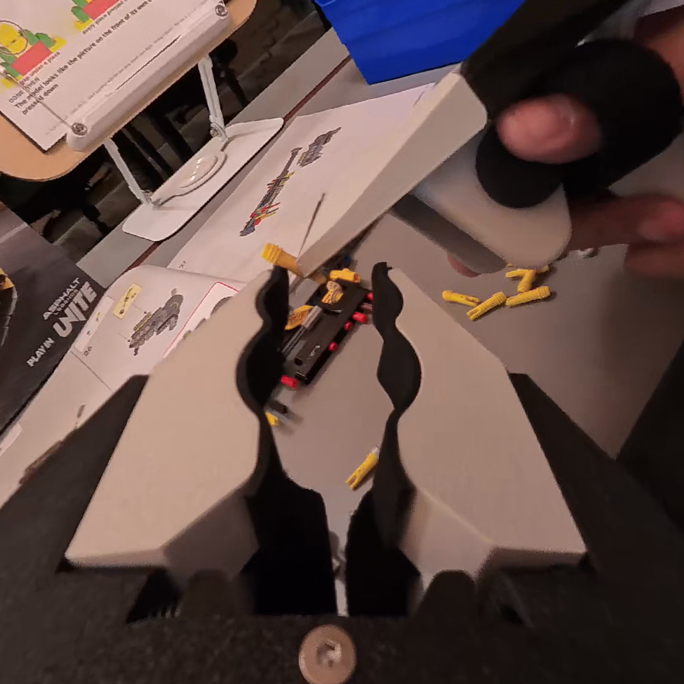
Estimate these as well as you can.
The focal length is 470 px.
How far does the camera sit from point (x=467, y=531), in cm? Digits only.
6.7
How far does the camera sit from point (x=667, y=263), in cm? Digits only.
15.7
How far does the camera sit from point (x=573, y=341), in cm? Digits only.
21.0
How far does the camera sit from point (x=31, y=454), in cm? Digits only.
37.1
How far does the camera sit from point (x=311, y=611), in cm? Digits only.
18.9
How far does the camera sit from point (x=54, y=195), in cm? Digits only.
190.6
